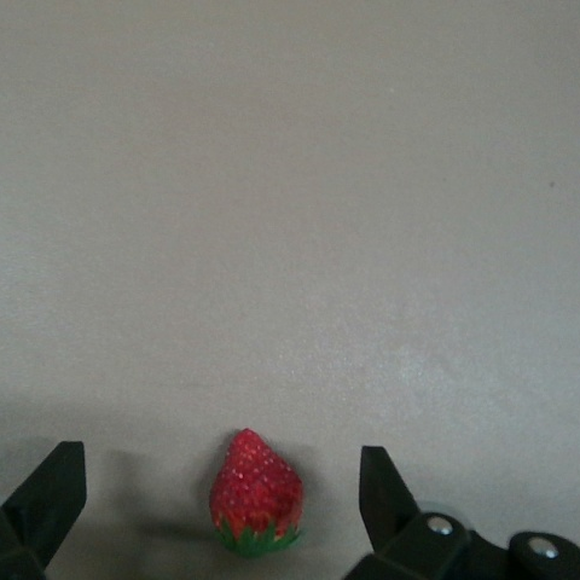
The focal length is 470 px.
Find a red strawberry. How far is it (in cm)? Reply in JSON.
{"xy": [255, 504], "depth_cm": 15.0}
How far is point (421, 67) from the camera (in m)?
0.21
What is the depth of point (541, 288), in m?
0.20
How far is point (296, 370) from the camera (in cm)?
17.7
